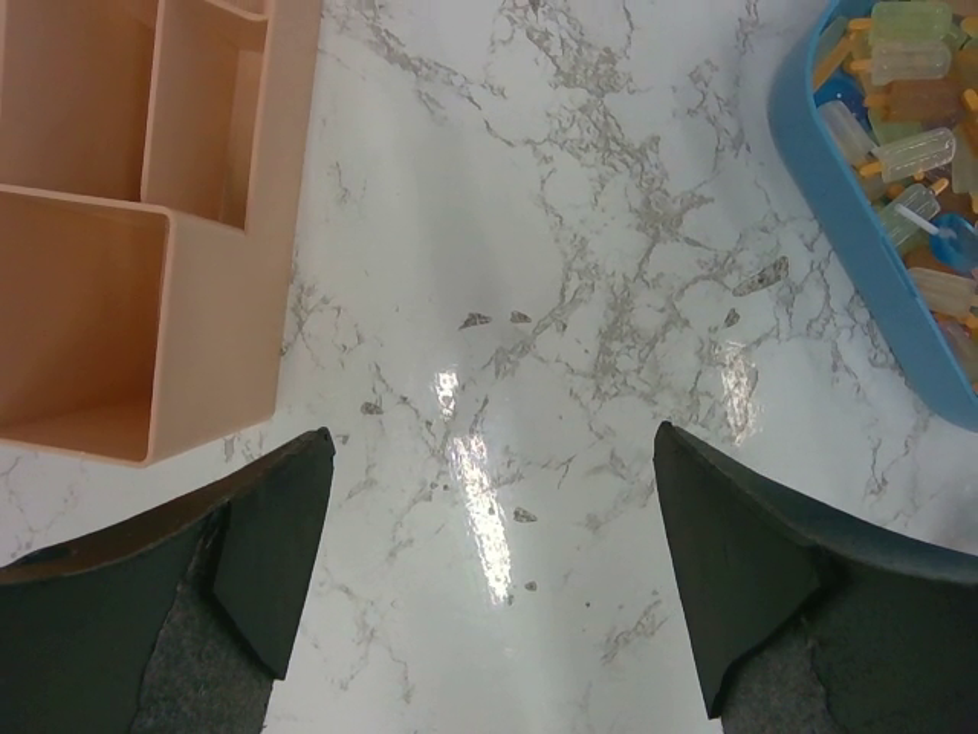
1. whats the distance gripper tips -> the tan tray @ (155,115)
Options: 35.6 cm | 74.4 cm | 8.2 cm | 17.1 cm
17.1 cm
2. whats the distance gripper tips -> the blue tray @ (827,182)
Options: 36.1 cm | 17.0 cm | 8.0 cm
17.0 cm
